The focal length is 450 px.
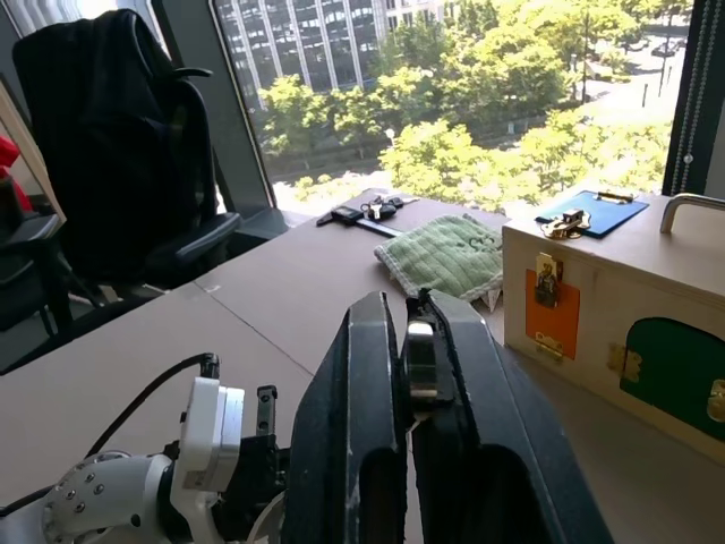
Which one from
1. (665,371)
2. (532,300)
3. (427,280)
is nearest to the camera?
(665,371)

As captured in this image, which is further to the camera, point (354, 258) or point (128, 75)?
point (128, 75)

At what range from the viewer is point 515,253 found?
1.156 feet

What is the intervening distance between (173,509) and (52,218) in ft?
3.016

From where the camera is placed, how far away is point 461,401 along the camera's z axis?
0.214 ft

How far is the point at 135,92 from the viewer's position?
893 mm

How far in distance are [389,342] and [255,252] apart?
66.9 cm

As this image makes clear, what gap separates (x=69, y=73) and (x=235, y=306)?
27.41 inches

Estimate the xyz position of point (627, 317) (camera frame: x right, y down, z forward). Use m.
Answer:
(0.178, 0.028, 0.296)

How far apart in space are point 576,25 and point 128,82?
37.78 inches

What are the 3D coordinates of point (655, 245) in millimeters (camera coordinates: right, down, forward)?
(191, -19, 286)

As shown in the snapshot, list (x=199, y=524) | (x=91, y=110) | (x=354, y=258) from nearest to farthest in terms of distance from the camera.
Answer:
1. (x=199, y=524)
2. (x=354, y=258)
3. (x=91, y=110)

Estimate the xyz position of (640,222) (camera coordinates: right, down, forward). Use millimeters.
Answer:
(198, -37, 312)

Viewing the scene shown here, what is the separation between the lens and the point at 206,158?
931 millimetres

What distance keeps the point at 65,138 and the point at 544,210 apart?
0.952 meters

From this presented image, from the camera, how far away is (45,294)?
36.65 inches

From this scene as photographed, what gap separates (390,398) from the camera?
0.210ft

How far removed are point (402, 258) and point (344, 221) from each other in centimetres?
21.4

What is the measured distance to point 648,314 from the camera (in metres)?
0.282

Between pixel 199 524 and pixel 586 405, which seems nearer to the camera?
pixel 199 524

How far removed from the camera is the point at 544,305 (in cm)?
34.7

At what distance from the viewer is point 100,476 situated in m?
0.247
